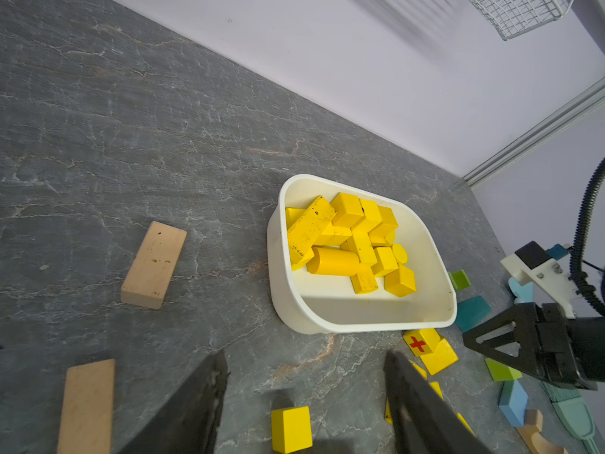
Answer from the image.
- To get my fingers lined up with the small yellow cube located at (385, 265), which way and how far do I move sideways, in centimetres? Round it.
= right: 12
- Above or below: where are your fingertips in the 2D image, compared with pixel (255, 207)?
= below
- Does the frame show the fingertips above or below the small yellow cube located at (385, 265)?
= below
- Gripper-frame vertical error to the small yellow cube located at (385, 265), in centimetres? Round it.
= down: 11
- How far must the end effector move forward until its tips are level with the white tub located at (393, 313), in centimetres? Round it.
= 19
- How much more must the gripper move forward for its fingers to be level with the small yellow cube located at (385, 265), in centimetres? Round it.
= 22
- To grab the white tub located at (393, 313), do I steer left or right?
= right
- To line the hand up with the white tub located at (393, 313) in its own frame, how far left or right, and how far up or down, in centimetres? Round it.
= right: 13 and down: 17
